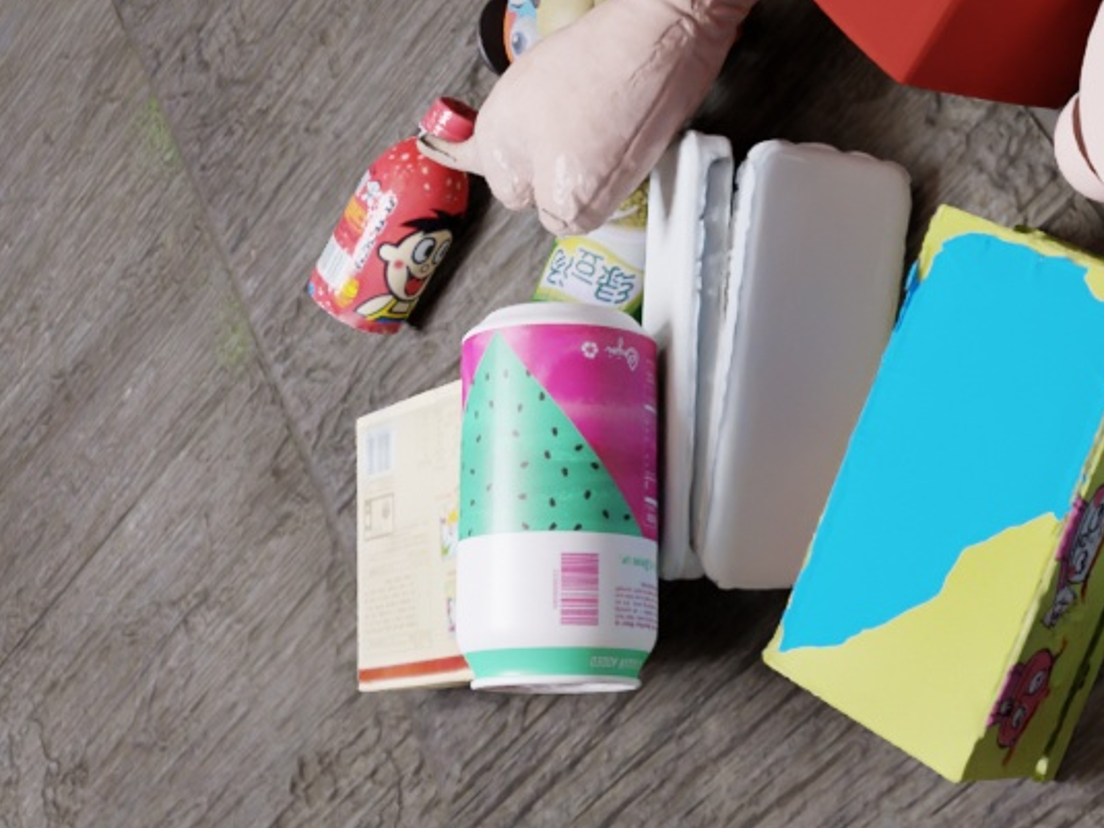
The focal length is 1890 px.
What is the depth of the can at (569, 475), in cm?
84.5
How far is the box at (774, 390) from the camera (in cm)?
89.4
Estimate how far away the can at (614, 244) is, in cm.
96.6
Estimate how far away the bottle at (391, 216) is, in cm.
108.3
